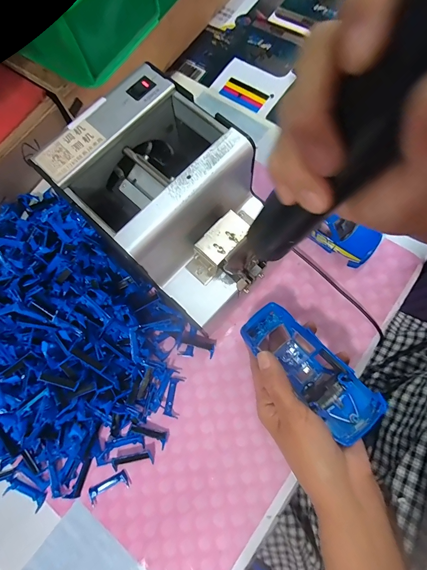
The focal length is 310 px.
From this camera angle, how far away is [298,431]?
0.796 feet

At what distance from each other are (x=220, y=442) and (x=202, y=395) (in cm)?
4.8

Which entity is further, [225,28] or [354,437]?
[225,28]

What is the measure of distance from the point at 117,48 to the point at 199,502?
1.473 feet

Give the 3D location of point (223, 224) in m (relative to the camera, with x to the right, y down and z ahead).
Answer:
(0.008, -0.050, 0.254)

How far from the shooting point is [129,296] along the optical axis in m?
0.332

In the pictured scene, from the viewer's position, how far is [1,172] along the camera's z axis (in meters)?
0.338

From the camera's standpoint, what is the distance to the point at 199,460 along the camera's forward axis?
30.5 centimetres

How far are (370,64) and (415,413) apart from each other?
0.374 m

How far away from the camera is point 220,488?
0.296m

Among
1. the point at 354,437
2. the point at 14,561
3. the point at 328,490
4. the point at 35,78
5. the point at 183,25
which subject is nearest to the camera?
the point at 328,490

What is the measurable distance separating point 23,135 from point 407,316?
1.825ft

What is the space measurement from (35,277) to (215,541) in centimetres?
30.7

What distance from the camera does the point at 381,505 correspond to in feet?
0.773

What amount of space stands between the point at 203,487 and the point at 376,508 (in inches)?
5.89

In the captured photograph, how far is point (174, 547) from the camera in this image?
0.282m

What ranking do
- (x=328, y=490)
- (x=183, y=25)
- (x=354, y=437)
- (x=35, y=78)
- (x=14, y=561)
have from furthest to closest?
(x=183, y=25)
(x=35, y=78)
(x=14, y=561)
(x=354, y=437)
(x=328, y=490)

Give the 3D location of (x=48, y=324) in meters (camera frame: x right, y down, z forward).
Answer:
(-0.160, 0.039, 0.300)

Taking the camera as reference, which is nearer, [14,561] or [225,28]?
[14,561]

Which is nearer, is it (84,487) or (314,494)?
(314,494)

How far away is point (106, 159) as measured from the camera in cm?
24.3

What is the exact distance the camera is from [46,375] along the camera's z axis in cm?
28.9

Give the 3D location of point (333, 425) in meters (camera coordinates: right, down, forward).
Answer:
(0.101, 0.119, 0.261)
